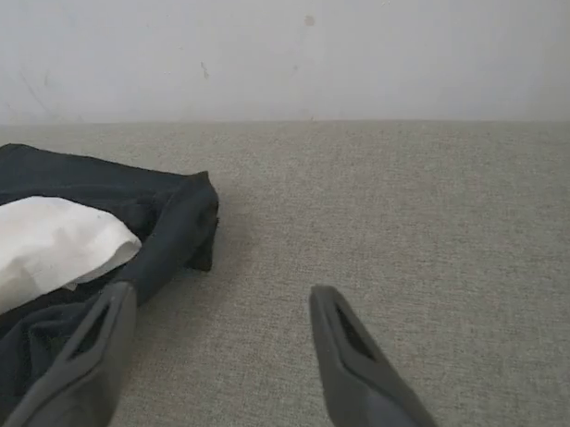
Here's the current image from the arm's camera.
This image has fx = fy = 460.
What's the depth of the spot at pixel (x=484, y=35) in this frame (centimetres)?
45.3 centimeters

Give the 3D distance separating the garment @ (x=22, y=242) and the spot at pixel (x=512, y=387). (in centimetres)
23.9 centimeters

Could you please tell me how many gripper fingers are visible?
There are two gripper fingers visible.

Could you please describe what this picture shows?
Two dark gripper fingers reach over a grey-beige fabric-like surface, with a dark cloth item and a white cloth item lying at the left and a pale wall behind.

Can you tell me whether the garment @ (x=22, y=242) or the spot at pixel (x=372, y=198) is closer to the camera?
the garment @ (x=22, y=242)

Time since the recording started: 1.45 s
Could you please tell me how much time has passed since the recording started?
1.45 s have passed since the recording started.

